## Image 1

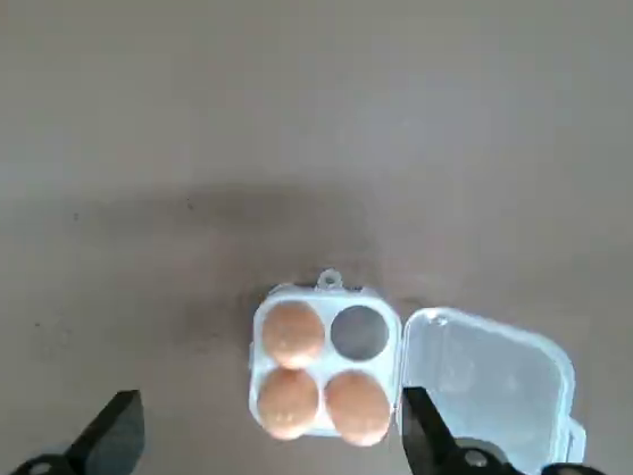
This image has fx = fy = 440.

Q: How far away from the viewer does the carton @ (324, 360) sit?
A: approx. 0.310 m
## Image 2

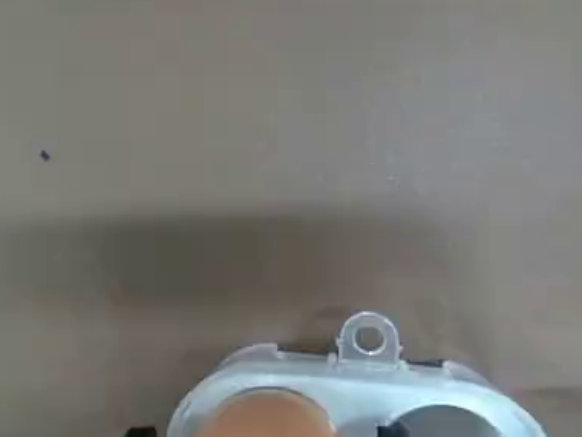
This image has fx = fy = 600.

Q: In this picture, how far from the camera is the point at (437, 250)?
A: approx. 0.182 m
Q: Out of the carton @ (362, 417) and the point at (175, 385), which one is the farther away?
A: the point at (175, 385)
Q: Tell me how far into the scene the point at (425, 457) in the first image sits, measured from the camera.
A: approx. 0.112 m
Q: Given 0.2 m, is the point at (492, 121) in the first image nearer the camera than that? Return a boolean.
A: false
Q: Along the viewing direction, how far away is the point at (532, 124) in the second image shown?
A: approx. 0.180 m
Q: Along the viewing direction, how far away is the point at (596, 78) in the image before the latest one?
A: approx. 0.314 m
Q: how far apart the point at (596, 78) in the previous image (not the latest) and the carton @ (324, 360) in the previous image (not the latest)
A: approx. 0.275 m
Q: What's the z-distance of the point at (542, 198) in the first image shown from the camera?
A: approx. 0.325 m
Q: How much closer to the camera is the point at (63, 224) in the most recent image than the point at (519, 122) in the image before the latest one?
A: 0.127 m
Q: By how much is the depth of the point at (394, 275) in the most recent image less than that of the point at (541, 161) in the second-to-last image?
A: 0.139 m
